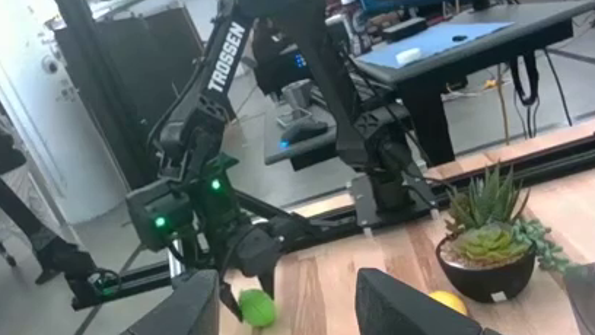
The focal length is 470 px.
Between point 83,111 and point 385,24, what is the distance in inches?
132.68

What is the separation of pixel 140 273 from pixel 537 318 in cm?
67.1

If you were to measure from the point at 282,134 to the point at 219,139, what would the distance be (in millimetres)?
662

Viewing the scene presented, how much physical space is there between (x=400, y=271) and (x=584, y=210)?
0.245 metres

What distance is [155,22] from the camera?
445.6cm

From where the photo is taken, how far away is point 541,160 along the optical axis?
2.604 feet

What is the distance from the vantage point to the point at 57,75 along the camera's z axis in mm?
3987

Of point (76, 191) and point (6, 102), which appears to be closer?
point (6, 102)

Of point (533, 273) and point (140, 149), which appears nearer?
point (533, 273)

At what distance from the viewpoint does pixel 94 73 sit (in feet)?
2.355

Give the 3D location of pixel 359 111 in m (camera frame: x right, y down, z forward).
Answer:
(0.089, -0.082, 0.727)

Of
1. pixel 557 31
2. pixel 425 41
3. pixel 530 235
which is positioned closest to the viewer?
pixel 530 235

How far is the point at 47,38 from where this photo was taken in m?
3.928

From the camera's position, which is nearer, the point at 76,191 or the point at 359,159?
the point at 359,159

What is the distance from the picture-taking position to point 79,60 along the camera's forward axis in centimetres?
71.0

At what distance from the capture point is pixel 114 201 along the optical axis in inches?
171.30

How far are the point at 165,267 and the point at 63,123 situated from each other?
144.93 inches

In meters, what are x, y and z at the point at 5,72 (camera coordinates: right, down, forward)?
(-2.391, -0.789, 3.692)

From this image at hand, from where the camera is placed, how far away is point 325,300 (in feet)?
2.126

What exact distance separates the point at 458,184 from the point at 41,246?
0.750 m

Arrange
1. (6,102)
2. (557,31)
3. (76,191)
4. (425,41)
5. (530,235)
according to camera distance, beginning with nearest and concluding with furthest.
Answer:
1. (530,235)
2. (557,31)
3. (425,41)
4. (6,102)
5. (76,191)

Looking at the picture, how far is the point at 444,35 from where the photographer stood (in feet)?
4.372

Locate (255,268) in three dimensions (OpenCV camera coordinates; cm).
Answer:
(-5.1, 12.3, 56.8)
